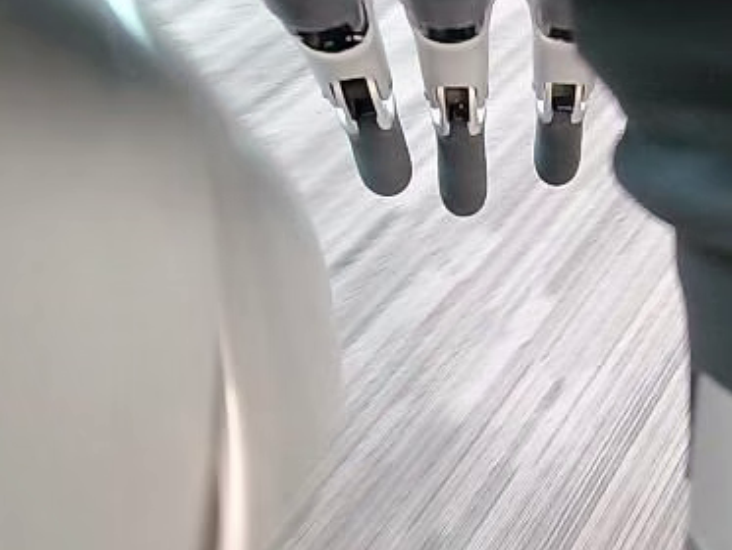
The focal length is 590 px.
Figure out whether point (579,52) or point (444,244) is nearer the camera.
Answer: That would be point (579,52).
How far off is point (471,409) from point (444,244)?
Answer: ~16.8 centimeters
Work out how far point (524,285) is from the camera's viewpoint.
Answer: Close to 62.3 centimeters.
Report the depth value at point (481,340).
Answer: I'd say 59.6 centimeters.
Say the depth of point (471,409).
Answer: It's roughly 58.1 centimeters from the lens.
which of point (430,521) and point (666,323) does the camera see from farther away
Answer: Point (666,323) is further away.
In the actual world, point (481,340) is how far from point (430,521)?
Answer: I'd say 17.9 centimeters.
